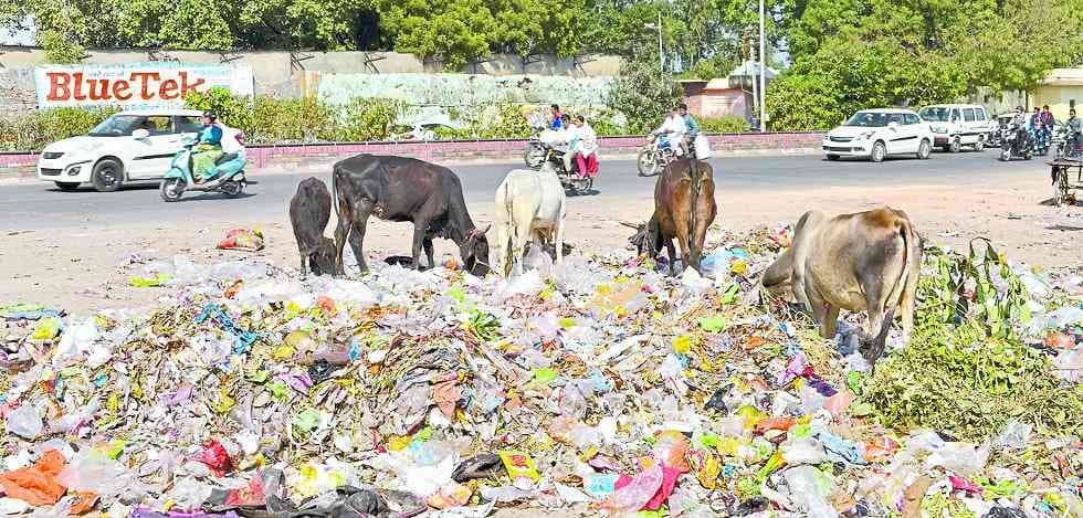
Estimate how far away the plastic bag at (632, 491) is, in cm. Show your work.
Edge pixels: (607, 510), (662, 467)
Physical size ≈ 34.6 cm
Size in the image = √((662 − 607)² + (510 − 467)²) = 70 px
Focal length ≈ 1150 px
Distance from the camera = focal length × physical size ÷ size in the image = 1150 × 34.6 ÷ 70 = 568.4 cm
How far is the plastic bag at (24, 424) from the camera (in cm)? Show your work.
Edge pixels: (5, 423), (43, 423)
Physical size ≈ 22.2 cm
Size in the image = 43 − 5 = 38 px
Distance from the camera = focal length × physical size ÷ size in the image = 1150 × 22.2 ÷ 38 = 671.8 cm
